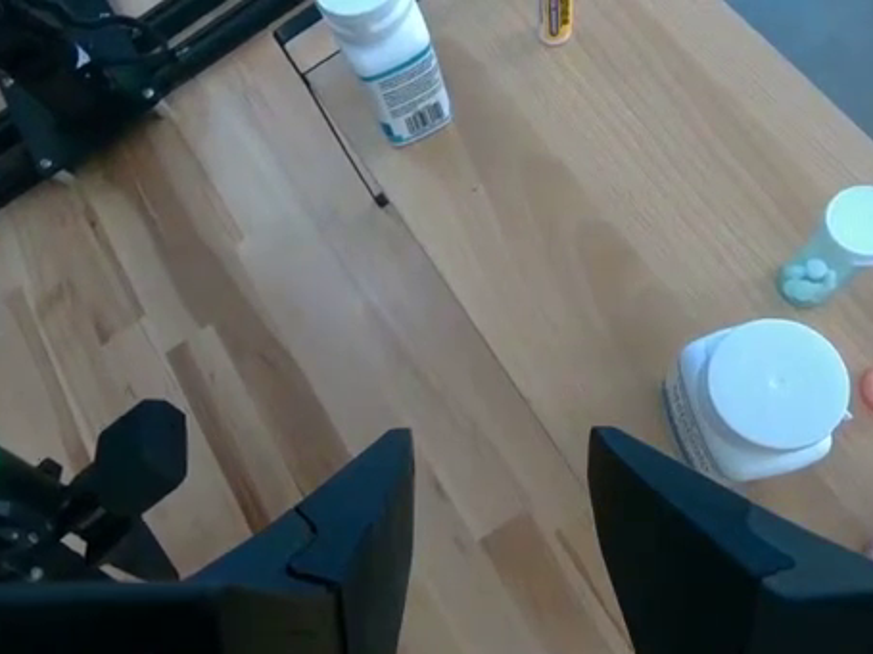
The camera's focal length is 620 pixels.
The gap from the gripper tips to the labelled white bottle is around 8 inches.
